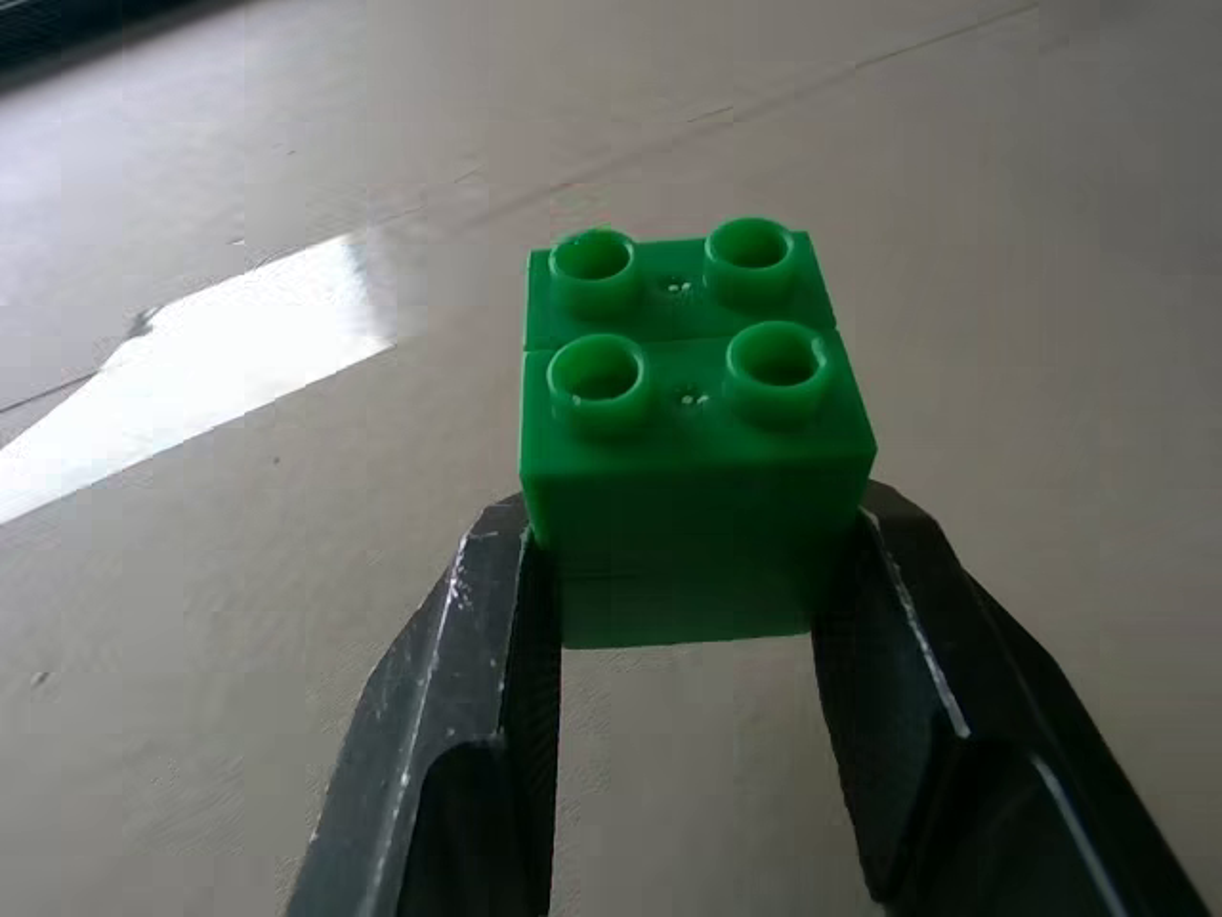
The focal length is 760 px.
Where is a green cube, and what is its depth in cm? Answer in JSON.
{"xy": [697, 444], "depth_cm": 7.0}
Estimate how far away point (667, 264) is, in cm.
8.5
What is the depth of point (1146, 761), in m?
0.083
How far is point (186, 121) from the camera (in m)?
0.266
